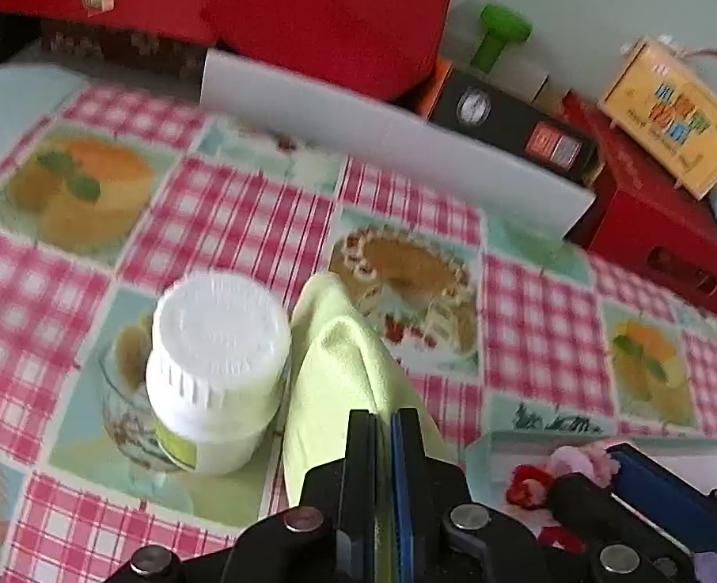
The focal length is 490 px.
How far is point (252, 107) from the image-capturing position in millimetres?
421

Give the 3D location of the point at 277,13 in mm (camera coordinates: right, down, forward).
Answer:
(-72, -240, 368)

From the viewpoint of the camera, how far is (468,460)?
26.3cm

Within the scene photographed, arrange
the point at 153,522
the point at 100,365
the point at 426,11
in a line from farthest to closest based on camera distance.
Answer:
the point at 426,11
the point at 100,365
the point at 153,522

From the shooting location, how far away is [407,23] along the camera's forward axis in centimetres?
41.3

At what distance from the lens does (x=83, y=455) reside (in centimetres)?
20.5

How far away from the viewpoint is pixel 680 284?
0.540 m

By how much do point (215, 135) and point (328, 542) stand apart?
34.8 cm

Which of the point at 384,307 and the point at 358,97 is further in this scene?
the point at 358,97

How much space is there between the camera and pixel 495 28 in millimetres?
560

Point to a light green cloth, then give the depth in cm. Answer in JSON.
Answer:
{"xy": [335, 379], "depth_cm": 13.4}

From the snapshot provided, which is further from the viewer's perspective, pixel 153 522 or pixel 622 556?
pixel 153 522

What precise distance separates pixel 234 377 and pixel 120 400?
0.116m

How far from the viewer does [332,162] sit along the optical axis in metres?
0.383

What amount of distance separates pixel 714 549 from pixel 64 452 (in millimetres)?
280

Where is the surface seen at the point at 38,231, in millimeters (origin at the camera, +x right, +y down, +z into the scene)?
(-206, -39, 262)

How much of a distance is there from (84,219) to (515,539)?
307 millimetres

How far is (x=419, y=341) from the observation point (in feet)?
1.026

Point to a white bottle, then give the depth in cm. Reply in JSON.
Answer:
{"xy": [218, 371], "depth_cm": 15.4}
